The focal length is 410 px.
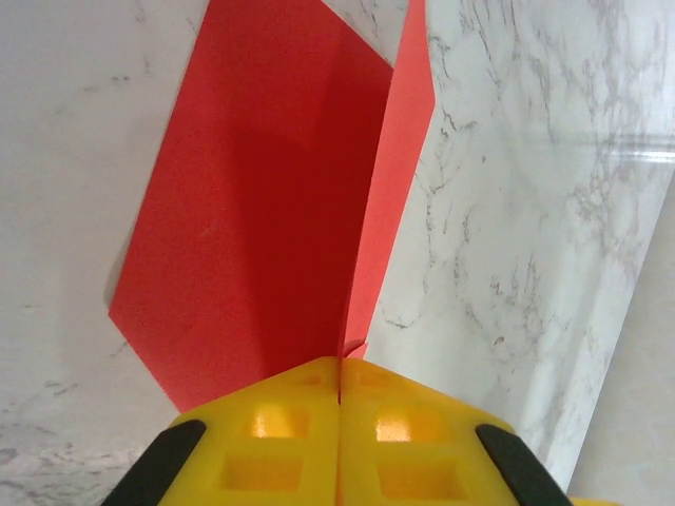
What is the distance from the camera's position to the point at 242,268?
0.12 meters

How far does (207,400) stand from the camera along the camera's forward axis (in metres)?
0.12

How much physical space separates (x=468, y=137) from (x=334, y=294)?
0.10 metres

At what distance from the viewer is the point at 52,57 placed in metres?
0.08

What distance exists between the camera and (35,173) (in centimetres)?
8.3

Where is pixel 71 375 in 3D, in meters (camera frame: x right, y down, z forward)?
(-0.062, 0.029, 0.096)

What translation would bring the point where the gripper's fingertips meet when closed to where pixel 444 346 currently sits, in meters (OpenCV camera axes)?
(0.057, 0.021, 0.124)

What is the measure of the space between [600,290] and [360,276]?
400 mm

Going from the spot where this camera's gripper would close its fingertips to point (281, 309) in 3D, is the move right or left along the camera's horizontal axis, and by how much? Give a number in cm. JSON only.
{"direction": "left", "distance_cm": 1.9}

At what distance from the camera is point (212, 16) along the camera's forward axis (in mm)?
101

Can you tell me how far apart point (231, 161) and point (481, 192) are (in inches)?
5.69

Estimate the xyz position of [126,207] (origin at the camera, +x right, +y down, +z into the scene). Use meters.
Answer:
(-0.049, -0.010, 0.096)

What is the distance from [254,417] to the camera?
7.0cm

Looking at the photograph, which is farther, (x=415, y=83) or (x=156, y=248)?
(x=415, y=83)

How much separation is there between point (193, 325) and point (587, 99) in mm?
312

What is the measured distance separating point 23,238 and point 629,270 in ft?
2.07

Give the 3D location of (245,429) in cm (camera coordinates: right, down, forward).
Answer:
(-1.5, 2.9, 6.7)

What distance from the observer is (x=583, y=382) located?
48.1 cm

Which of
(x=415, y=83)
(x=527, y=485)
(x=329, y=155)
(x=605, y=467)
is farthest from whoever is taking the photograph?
(x=605, y=467)

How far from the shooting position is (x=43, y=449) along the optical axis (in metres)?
0.10

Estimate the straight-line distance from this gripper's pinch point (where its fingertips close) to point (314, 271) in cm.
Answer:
5.1

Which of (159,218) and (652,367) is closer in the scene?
(159,218)

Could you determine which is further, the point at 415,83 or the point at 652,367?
the point at 652,367

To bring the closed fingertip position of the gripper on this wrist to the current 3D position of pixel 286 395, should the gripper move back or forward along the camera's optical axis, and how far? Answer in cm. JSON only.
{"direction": "back", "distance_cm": 2.4}

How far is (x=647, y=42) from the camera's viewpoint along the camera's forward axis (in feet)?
1.20

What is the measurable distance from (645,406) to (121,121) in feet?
2.33

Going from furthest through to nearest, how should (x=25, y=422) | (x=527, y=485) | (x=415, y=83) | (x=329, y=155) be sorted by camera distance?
(x=415, y=83)
(x=329, y=155)
(x=25, y=422)
(x=527, y=485)
